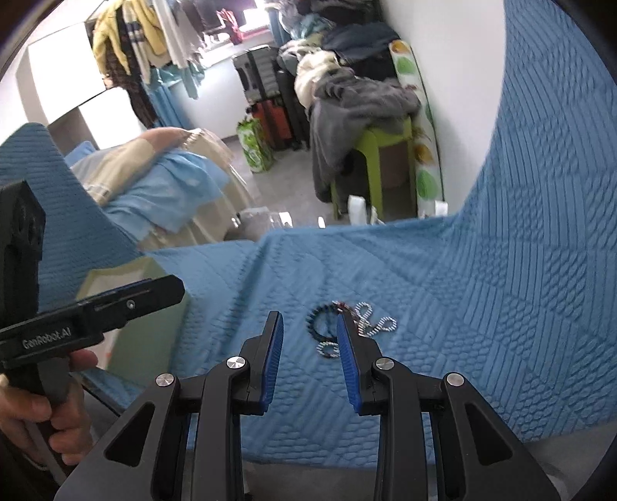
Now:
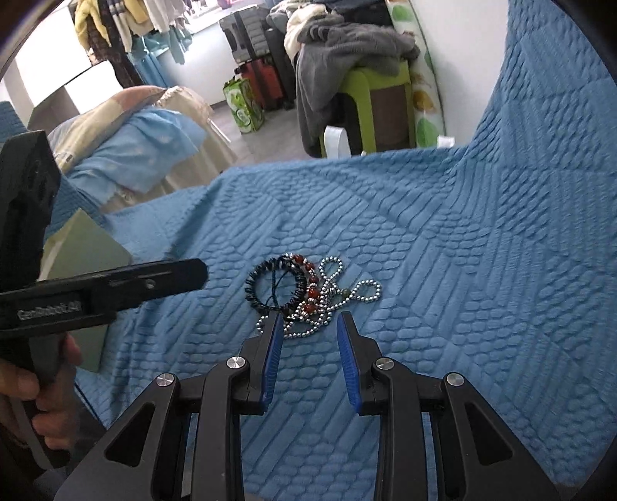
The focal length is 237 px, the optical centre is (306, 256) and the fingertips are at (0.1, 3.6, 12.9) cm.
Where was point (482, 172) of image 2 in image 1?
[465, 238]
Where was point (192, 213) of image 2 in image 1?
[251, 266]
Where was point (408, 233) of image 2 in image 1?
[412, 285]
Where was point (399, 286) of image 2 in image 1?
[407, 321]
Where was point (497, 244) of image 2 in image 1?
[472, 290]
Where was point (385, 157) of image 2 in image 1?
[396, 225]
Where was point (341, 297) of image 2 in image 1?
[371, 328]
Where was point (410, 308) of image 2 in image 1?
[414, 334]
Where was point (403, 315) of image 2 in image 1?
[411, 338]
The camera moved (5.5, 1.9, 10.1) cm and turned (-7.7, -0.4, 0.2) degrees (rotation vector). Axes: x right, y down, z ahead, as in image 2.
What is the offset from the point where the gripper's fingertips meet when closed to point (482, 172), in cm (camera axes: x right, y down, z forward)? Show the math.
Same point in image 1: (465, 238)
Lens distortion: too large to triangulate
Depth ≈ 18.1 cm
Right of the camera ≈ 17.9 cm
Down from the camera ≈ -8.6 cm
From the fingertips = (right, down, depth) - fingertips = (17.9, -8.6, 18.1) - (0.1, 3.6, 12.9) = (17.8, -12.2, 5.2) cm
Between the fingers? no
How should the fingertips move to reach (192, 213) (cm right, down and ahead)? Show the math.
Same point in image 1: (251, 266)
Lens distortion: too large to triangulate
Depth ≈ 26.2 cm
Right of the camera ≈ -13.9 cm
Down from the camera ≈ -5.3 cm
From the fingertips = (right, down, depth) - fingertips = (-13.9, -5.3, 26.2) - (0.1, 3.6, 12.9) = (-14.0, -8.9, 13.3) cm
Between the fingers? no
